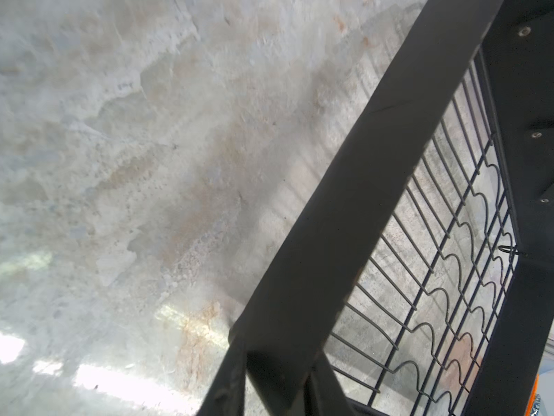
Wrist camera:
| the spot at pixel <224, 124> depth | 12.0 cm |
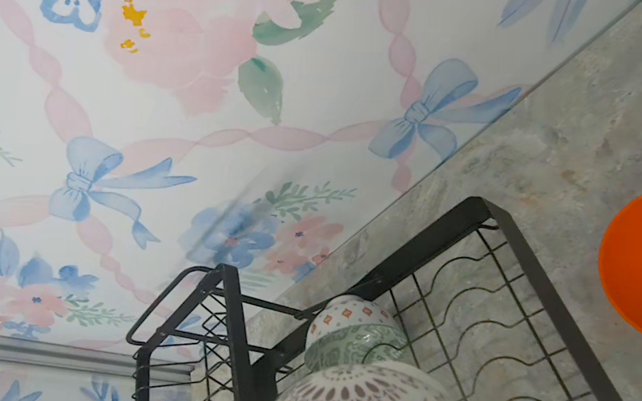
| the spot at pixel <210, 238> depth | 67.4 cm |
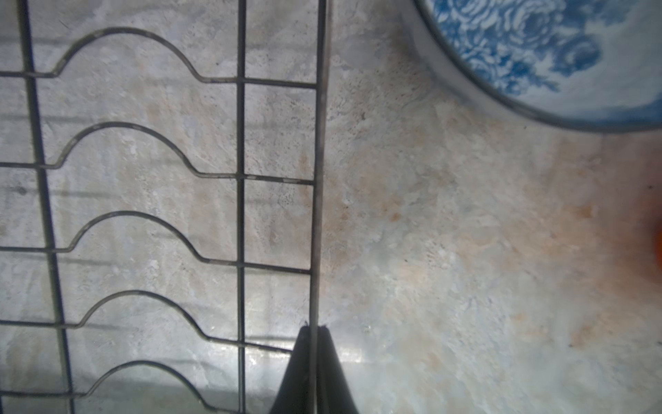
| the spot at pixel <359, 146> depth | 11.7 cm |
